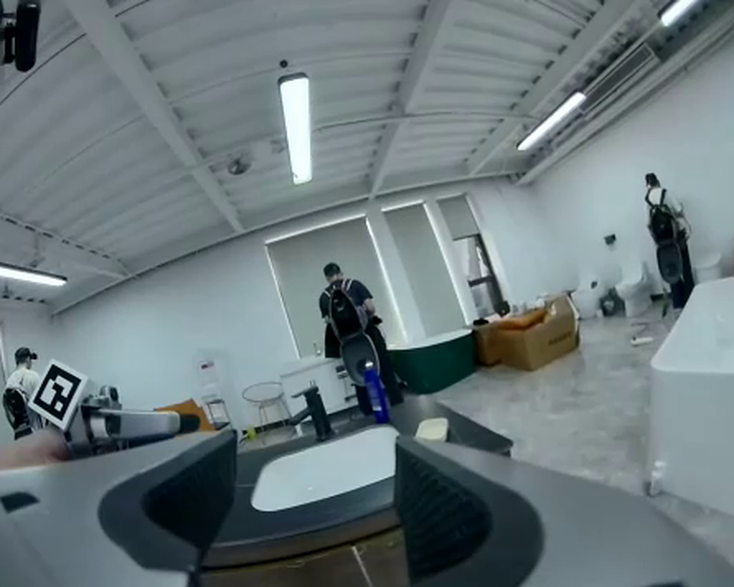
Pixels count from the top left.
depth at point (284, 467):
0.62 m
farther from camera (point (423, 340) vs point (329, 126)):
Point (423, 340)
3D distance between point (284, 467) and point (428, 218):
3.99 m
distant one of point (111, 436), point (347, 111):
Point (347, 111)
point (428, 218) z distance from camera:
4.00 m
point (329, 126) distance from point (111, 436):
2.35 m
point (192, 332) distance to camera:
2.84 m
